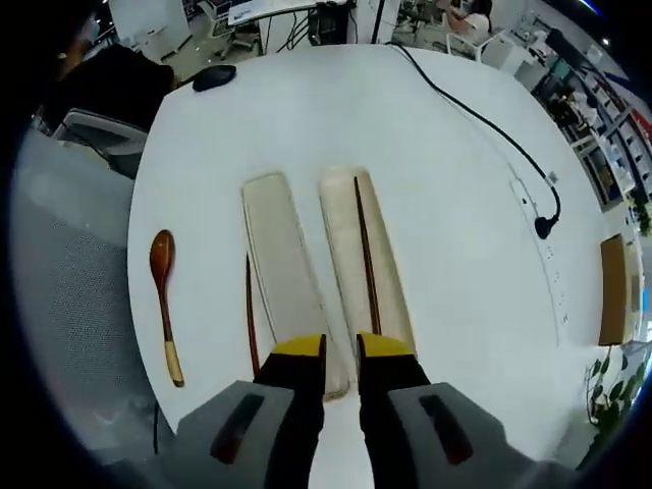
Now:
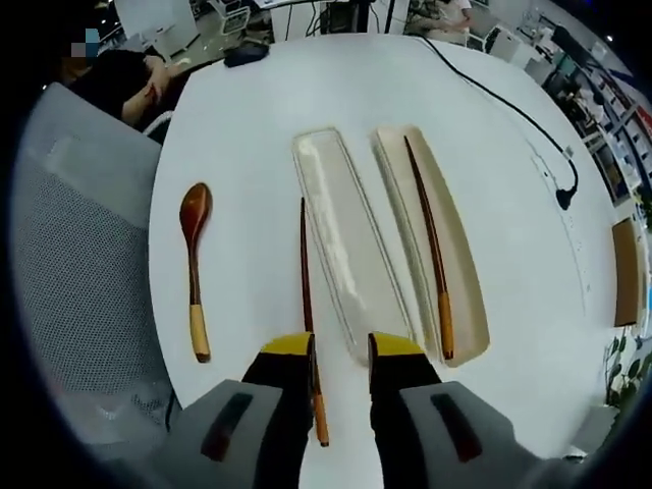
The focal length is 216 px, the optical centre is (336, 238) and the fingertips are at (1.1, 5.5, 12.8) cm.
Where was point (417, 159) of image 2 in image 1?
[362, 206]
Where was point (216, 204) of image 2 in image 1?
[178, 251]
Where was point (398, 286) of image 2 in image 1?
[331, 332]
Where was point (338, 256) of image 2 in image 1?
[278, 309]
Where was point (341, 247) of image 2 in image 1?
[281, 302]
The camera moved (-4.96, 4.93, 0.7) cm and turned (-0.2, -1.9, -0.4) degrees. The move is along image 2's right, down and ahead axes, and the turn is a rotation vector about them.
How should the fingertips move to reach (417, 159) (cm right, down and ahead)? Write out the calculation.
Same point in image 1: (362, 206)
Lens distortion: too large to triangulate
Depth by eye ≈ 20.0 cm
Right of the camera ≈ 8.3 cm
Down from the camera ≈ -8.1 cm
From the fingertips = (right, down, depth) − fingertips = (8.3, -8.1, 20.0) − (1.1, 5.5, 12.8) = (7.2, -13.6, 7.2) cm
If I closed now, would that point be between the fingertips? no
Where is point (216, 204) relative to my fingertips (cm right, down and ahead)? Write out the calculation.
Same point in image 1: (178, 251)
Lens distortion: too large to triangulate
Depth by eye ≈ 19.6 cm
Right of the camera ≈ -12.4 cm
Down from the camera ≈ -3.5 cm
From the fingertips = (right, down, depth) − fingertips = (-12.4, -3.5, 19.6) − (1.1, 5.5, 12.8) = (-13.5, -9.0, 6.8) cm
If I closed now, would that point be between the fingertips? no
